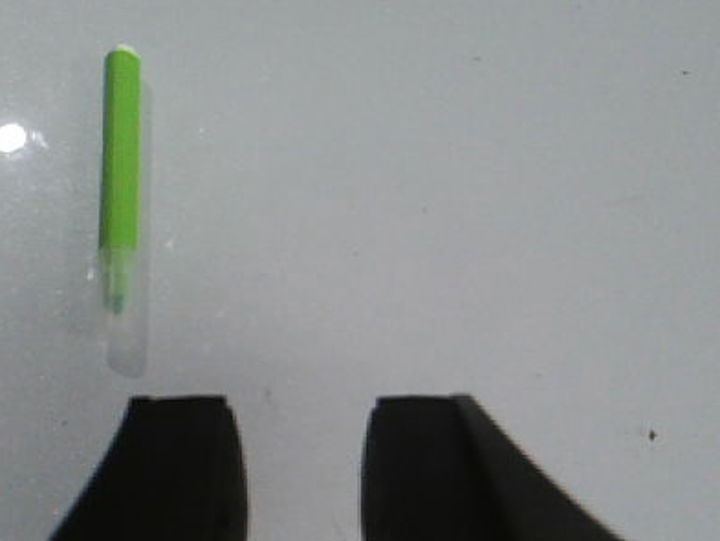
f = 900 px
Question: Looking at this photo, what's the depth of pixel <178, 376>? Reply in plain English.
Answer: The distance between the lens and pixel <178, 376> is 13.9 inches.

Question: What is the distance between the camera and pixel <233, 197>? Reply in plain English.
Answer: The estimated depth of pixel <233, 197> from the camera is 15.1 inches.

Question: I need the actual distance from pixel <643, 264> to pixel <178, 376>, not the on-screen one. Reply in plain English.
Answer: A straight line from pixel <643, 264> to pixel <178, 376> would be 7.9 inches long.

